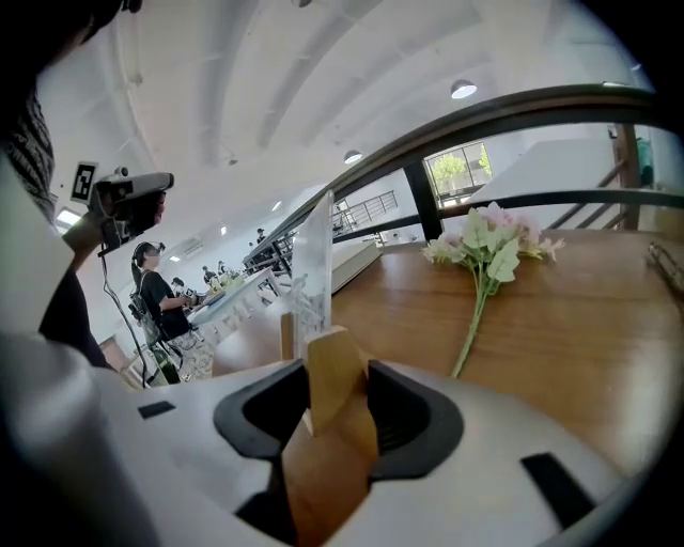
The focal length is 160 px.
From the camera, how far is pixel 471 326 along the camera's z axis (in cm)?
13.3

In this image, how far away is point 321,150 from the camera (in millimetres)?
4523

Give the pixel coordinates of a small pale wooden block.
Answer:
[333,386]

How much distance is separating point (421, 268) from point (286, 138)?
17.932 ft

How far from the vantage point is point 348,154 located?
143.01 inches

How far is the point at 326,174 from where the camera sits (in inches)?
193.40

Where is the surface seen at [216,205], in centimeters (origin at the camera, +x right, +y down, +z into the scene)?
(-320.3, -184.8, 327.8)

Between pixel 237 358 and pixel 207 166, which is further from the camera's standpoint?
pixel 207 166

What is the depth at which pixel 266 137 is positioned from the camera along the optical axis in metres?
3.204

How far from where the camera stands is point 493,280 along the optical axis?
0.147 m

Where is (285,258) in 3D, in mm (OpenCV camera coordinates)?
(-551, -197, 1512)

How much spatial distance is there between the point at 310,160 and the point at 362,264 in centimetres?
560.2

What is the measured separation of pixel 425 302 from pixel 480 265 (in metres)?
0.092

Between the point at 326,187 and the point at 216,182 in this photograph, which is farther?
the point at 216,182

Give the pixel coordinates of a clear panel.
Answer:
(311, 268)

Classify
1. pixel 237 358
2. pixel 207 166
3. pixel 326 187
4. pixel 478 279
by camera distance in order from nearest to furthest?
pixel 478 279 < pixel 237 358 < pixel 326 187 < pixel 207 166

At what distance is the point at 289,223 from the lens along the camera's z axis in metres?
1.005

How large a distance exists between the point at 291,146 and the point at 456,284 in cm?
574.9

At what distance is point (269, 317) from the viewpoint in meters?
0.433
